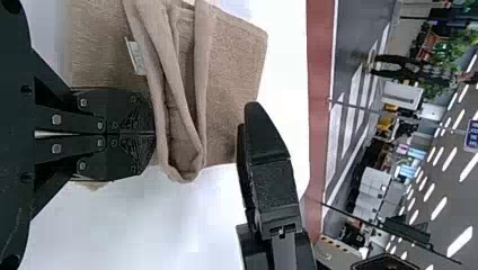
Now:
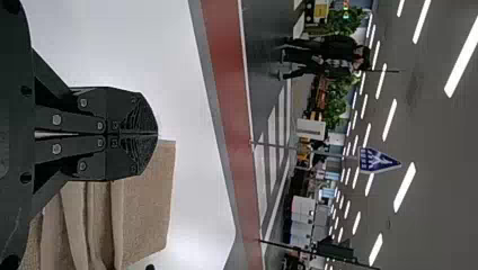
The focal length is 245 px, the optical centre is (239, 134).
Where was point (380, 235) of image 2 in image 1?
[469, 229]
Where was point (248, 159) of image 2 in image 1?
[323, 117]
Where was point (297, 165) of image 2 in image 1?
[375, 135]
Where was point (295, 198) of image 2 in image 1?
[368, 169]
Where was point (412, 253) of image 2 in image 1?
out of view
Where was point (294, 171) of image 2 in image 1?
[371, 141]
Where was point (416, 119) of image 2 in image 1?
out of view
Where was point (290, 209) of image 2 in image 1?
[359, 180]
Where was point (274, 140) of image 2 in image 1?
[355, 101]
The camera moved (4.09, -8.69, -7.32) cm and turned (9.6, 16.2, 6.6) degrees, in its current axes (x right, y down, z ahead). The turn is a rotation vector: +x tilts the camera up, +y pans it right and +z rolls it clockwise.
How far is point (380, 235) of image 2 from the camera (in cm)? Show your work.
In image 1: (469, 229)
Lens distortion: small
With the camera's turn undone = (469, 229) rotated by (-9.6, -16.2, -6.6) degrees = (383, 235)
Disparity in x = 383 - 380 = 3 px, too small to triangulate
Depth by eye ≈ 594.2 cm
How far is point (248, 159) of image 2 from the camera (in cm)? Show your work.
In image 1: (323, 117)
Lens distortion: small
With the camera's turn undone = (323, 117) rotated by (-9.6, -16.2, -6.6) degrees = (251, 153)
Disparity in y = 153 - 159 = -6 px, too small to triangulate
Depth by eye ≈ 384.4 cm
